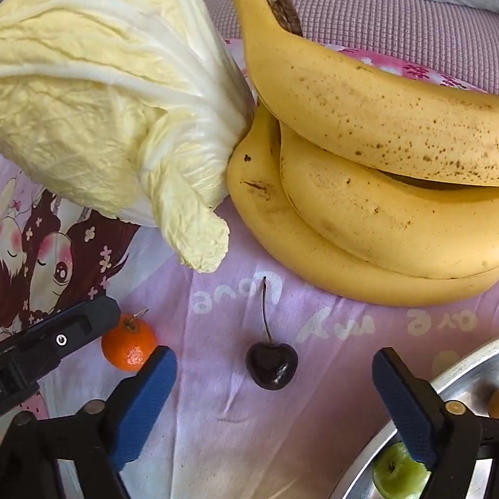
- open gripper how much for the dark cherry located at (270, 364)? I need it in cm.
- Approx. 2.7 centimeters.
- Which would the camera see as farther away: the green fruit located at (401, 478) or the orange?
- The orange.
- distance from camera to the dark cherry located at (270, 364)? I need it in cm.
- Approx. 14.4 centimeters.
